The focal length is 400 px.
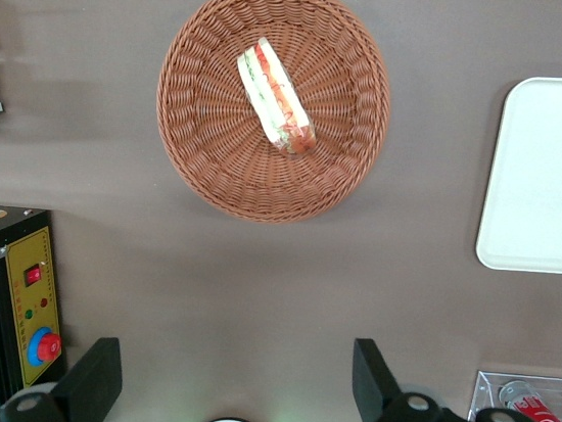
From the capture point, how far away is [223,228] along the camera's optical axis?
1.960ft

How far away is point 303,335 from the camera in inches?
25.13

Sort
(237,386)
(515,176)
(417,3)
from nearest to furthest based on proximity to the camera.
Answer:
(417,3) < (515,176) < (237,386)

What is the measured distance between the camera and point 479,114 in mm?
536

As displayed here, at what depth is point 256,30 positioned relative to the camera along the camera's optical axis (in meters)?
0.515

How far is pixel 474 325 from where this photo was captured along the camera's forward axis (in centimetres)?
61.8

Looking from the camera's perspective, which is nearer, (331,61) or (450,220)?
(331,61)

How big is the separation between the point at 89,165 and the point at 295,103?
0.336 meters

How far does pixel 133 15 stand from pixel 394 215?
45.3 cm

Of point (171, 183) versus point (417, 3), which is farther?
point (171, 183)

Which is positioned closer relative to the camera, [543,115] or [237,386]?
[543,115]

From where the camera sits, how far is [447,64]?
0.522 m

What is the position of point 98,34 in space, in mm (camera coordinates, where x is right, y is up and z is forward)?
(-248, 241, 533)

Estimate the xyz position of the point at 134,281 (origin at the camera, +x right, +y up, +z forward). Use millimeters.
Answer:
(-236, -114, 629)

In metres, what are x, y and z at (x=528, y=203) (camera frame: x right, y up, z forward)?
(0.348, 0.010, 0.564)

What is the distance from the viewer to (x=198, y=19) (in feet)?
1.561

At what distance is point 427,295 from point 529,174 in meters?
0.223

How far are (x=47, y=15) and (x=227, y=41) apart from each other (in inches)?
9.84

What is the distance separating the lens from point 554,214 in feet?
1.856

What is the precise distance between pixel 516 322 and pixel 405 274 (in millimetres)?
191

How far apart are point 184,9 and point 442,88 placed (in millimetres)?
356

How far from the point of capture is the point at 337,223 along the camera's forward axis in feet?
1.922

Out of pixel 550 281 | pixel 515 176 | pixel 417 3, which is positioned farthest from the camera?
pixel 550 281
